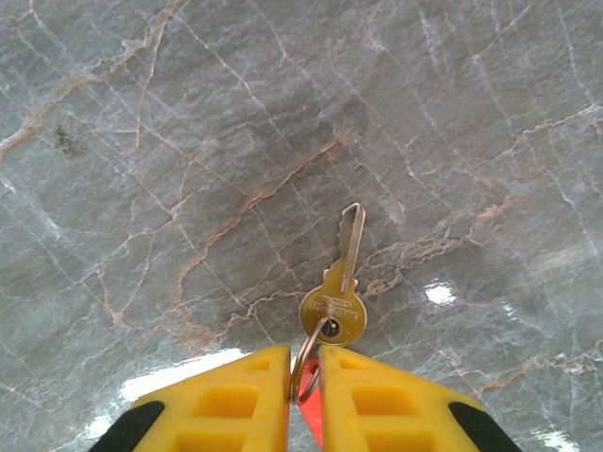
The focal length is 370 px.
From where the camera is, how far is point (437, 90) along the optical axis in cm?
9.1

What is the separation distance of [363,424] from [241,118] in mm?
72

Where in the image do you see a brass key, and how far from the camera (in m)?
(337,303), 0.100 m

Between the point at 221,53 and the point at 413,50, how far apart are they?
47mm

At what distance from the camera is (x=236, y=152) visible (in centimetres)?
9.5

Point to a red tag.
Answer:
(316, 419)

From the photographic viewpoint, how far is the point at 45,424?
113mm

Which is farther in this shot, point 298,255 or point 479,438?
point 298,255

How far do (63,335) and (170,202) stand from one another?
0.051 meters

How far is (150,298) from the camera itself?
0.104 meters

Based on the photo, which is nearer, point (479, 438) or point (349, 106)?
point (479, 438)

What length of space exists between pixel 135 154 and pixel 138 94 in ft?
0.050

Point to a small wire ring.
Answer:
(303,362)

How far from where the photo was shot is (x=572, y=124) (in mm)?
92

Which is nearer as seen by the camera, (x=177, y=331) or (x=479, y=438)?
(x=479, y=438)

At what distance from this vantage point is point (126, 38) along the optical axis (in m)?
0.089

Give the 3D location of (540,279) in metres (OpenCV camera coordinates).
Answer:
(0.066, 0.015, 0.100)

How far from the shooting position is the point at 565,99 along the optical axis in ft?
0.298

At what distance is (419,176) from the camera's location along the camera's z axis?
95 millimetres

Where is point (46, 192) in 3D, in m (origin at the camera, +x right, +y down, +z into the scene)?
(-0.067, -0.009, 0.098)
